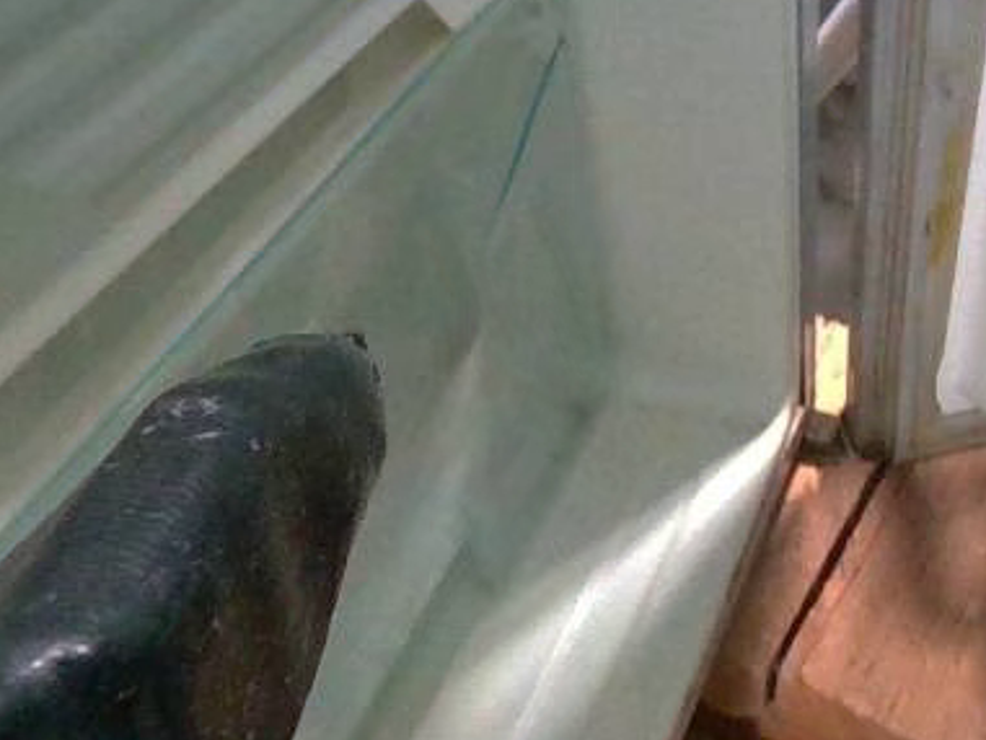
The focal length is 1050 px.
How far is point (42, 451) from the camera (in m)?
0.215
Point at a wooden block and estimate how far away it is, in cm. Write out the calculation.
Pixel: (824, 495)
Edges: (722, 709), (837, 463)
Apparent size = √((837 - 722)² + (709 - 463)²) = 272 px
Physical size ≈ 13.4 cm
Distance = focal length · physical size / apparent size = 1050 · 13.4 / 272 = 51.7 cm
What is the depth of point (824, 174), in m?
0.391
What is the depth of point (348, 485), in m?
0.091
